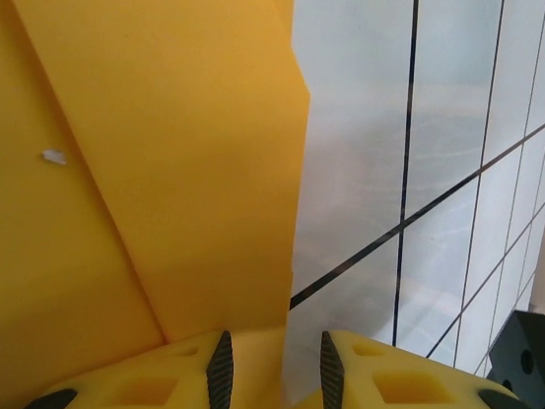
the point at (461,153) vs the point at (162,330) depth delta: 11.8 centimetres
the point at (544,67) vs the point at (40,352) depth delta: 23.3 centimetres
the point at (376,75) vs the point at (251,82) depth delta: 4.1 centimetres
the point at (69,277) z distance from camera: 6.6 centimetres
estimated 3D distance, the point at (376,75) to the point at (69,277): 10.5 centimetres
